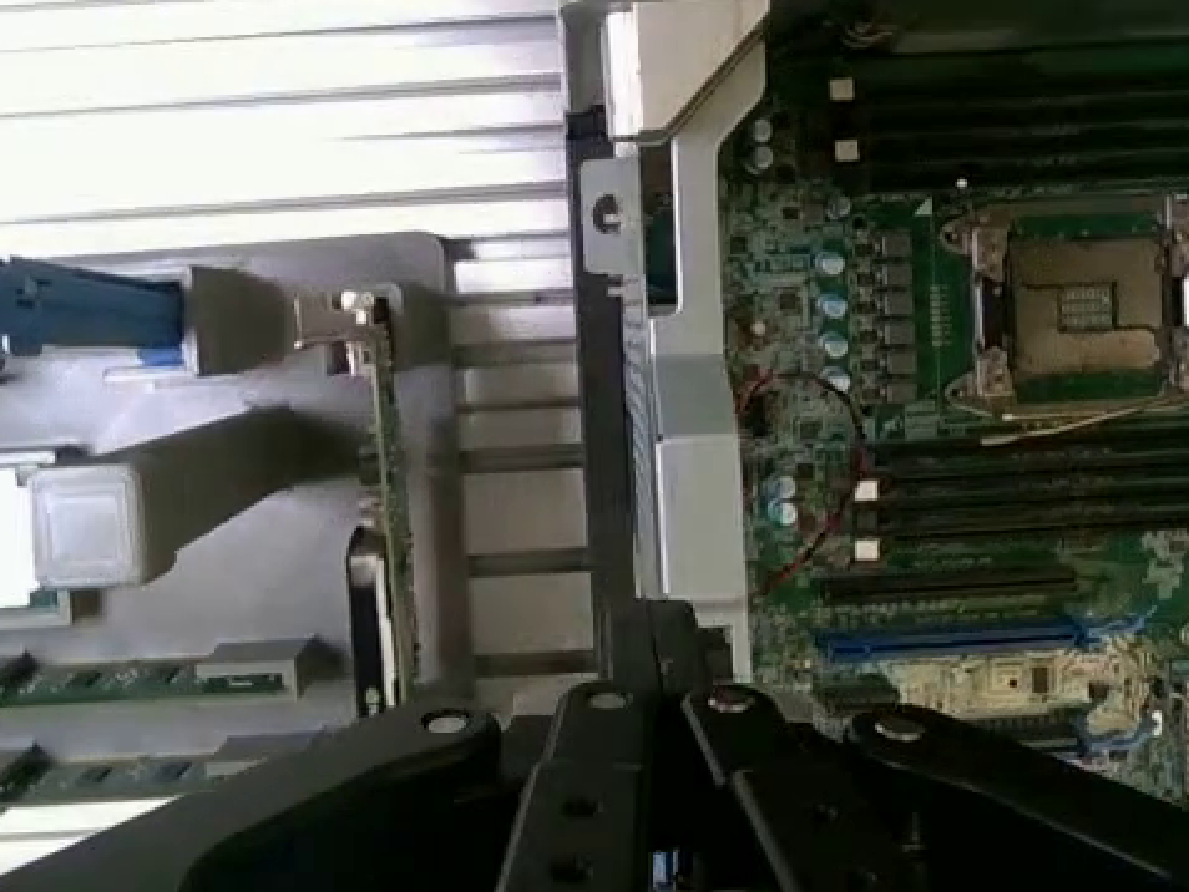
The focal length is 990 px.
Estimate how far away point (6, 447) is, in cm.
36.7
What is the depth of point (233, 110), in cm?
36.7
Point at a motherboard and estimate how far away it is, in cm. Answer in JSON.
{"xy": [1048, 297], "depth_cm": 34.3}
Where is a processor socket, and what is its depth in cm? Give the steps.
Pixel: (1085, 327)
Edge pixels: (972, 310), (1187, 302)
Size in the image = sqrt((1187 - 972)**2 + (310 - 302)**2) = 215 px
Actual size ~ 7.6 cm
Distance from the camera = focal length * actual size / size in the image = 990 * 7.6 / 215 = 35.0 cm
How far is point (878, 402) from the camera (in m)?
0.346
